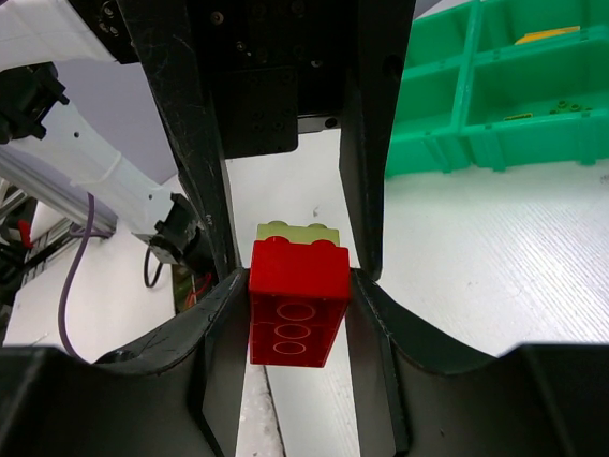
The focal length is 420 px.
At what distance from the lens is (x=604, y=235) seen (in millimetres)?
415

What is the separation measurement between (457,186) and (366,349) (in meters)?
0.471

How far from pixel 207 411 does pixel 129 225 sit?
519mm

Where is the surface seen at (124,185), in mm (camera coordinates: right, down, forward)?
(-218, -53, 507)

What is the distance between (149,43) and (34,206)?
132.9cm

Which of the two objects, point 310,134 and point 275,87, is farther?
point 310,134

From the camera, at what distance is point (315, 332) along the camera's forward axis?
157mm

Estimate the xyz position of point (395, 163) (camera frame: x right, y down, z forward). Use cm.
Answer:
(12.0, -8.7, 56.3)

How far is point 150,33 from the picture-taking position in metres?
0.133

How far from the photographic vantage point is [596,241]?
415 mm

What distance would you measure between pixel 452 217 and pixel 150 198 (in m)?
0.380

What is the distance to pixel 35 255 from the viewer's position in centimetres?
103.9

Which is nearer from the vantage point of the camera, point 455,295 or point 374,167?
point 374,167

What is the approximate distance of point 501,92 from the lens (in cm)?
53.4

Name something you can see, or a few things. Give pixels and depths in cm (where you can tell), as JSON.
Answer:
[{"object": "red brick", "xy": [296, 305], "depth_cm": 13.9}, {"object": "yellow brick", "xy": [547, 34]}]

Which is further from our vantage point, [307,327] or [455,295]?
[455,295]

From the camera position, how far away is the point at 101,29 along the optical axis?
0.254 metres

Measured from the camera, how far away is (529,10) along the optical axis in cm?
55.2
